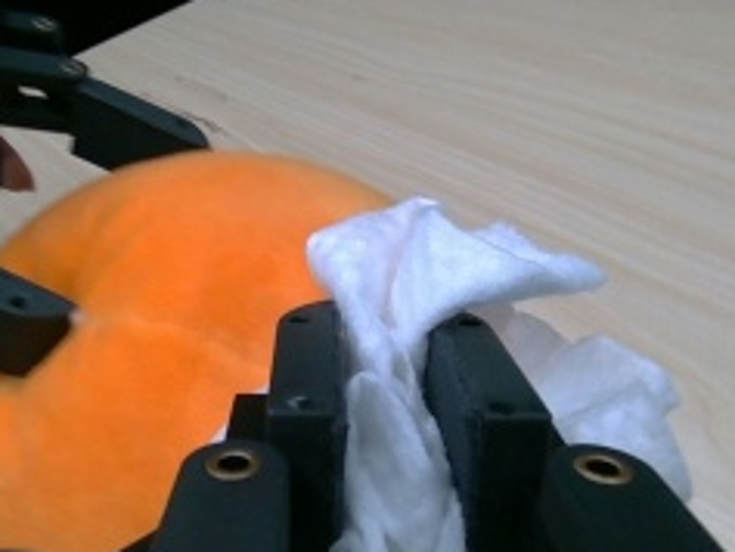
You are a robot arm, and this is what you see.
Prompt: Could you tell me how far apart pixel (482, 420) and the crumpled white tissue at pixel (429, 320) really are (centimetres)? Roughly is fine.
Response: Roughly 3 cm.

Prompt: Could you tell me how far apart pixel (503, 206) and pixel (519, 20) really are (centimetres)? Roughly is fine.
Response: Roughly 18 cm.

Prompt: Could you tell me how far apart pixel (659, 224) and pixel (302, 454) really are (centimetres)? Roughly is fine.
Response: Roughly 22 cm.

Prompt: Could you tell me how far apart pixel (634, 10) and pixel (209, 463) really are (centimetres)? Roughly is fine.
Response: Roughly 40 cm.

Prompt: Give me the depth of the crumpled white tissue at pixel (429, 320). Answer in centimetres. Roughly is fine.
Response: Its depth is about 10 cm.

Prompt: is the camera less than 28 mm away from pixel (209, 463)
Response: no

